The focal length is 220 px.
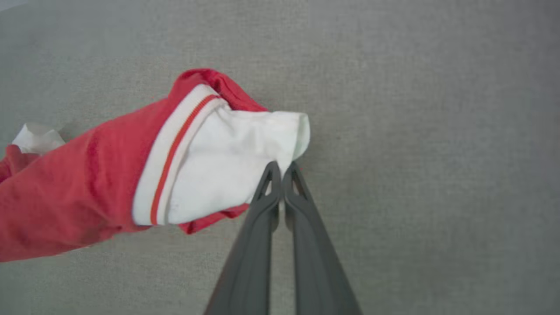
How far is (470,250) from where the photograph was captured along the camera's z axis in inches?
5.80

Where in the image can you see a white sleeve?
(227, 166)

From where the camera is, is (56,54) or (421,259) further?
(56,54)

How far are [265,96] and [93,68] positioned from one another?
0.701 ft

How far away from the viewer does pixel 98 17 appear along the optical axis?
10.40 inches

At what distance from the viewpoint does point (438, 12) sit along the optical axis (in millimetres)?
190

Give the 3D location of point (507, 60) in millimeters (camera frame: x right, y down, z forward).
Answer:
(197, -81, 172)

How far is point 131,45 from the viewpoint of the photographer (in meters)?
0.236

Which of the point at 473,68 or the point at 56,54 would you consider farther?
the point at 56,54

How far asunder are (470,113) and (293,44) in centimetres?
16.1

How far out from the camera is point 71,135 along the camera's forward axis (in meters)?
0.220

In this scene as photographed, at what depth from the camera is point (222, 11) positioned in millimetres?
225

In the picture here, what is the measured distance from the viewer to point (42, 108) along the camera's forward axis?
0.239 metres

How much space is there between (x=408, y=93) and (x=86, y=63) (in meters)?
0.348

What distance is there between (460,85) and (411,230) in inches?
4.98

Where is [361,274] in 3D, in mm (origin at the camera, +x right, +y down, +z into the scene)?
(61, 89, 156)

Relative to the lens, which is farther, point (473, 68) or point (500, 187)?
point (473, 68)

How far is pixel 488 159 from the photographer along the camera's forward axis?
158 mm
